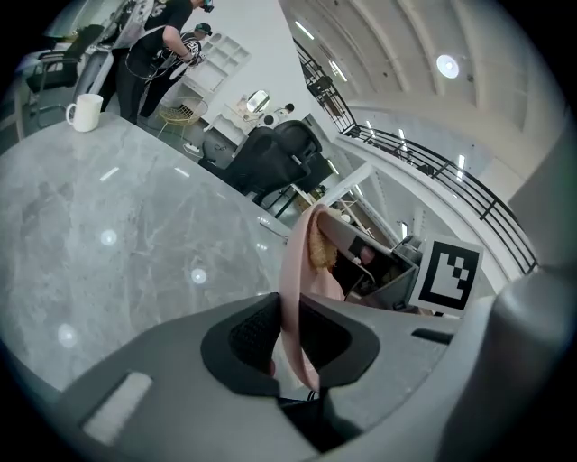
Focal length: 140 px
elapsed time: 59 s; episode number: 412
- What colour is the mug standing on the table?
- White
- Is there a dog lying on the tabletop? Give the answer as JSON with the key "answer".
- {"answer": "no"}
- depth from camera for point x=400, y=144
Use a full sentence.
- From the lens, point x=400, y=144 is about 2649 mm away.
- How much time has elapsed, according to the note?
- The elapsed time is 59 seconds.
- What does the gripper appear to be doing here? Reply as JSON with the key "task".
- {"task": "holding a pink dish-like object on its edge above or near a table"}
